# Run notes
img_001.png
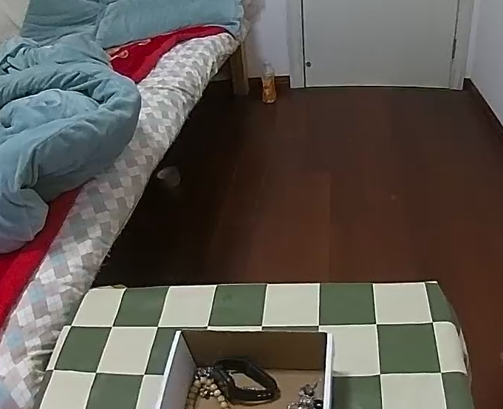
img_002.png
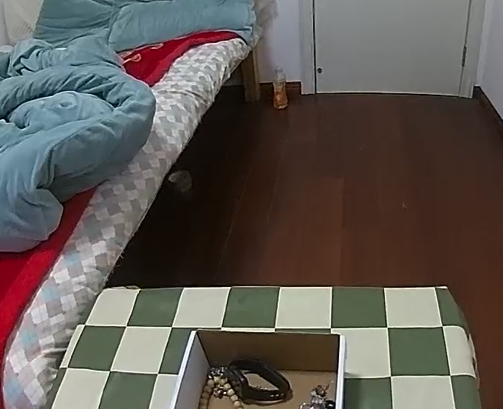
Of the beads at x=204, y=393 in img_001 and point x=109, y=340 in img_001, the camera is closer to the beads at x=204, y=393 in img_001.
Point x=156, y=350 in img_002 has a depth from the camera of 0.6 meters.
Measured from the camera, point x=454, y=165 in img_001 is 1.7 meters away.
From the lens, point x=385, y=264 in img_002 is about 1.3 meters away.
